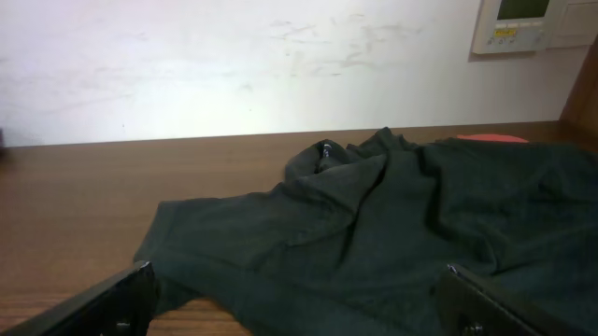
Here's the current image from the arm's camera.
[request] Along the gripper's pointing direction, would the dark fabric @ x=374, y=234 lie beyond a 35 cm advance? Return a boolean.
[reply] false
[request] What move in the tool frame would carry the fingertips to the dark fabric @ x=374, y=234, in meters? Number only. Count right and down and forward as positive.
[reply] 0.088, 0.143, 0.212
